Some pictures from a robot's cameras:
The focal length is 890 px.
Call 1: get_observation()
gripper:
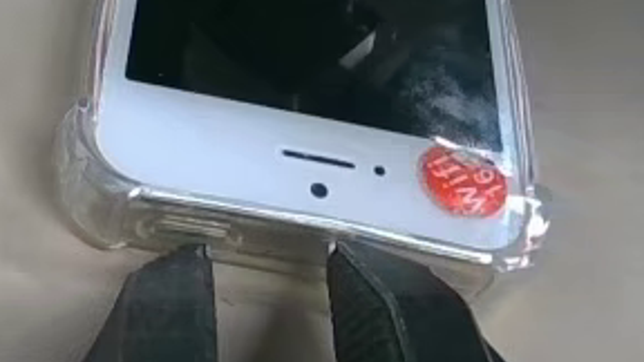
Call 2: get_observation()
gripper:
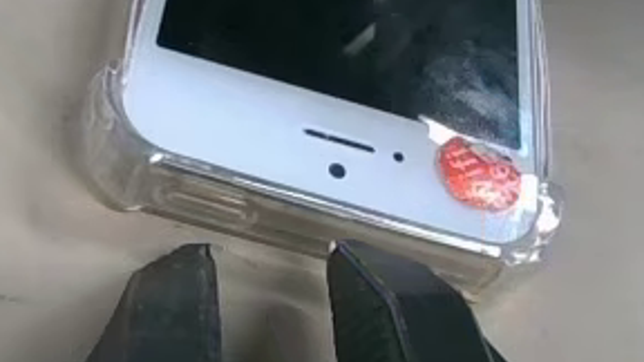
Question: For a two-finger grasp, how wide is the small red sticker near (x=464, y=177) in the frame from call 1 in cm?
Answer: around 1.1 centimetres

